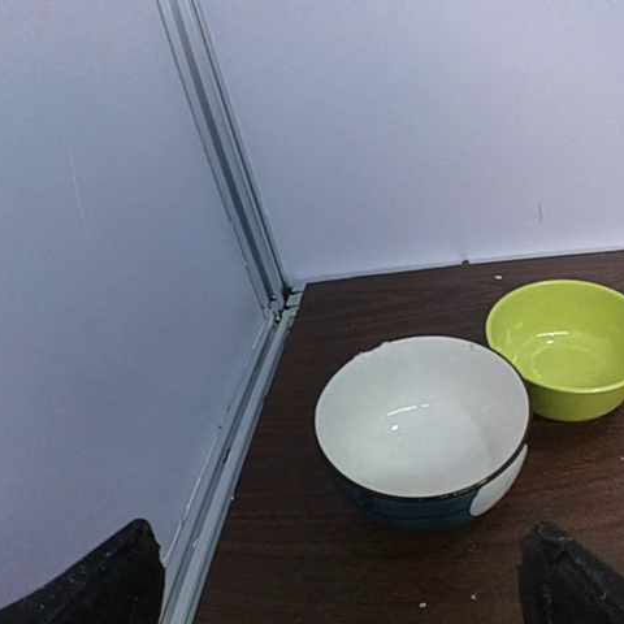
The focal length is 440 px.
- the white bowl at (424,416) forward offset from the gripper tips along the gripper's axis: 14.7 centimetres
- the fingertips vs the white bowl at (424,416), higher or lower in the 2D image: lower
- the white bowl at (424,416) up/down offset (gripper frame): 6.8 centimetres down
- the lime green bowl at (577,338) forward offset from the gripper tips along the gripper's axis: 19.8 centimetres
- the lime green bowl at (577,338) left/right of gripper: right
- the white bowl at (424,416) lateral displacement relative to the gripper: 5.1 centimetres right
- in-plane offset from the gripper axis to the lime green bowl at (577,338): 17.5 centimetres right, 4.1 centimetres down
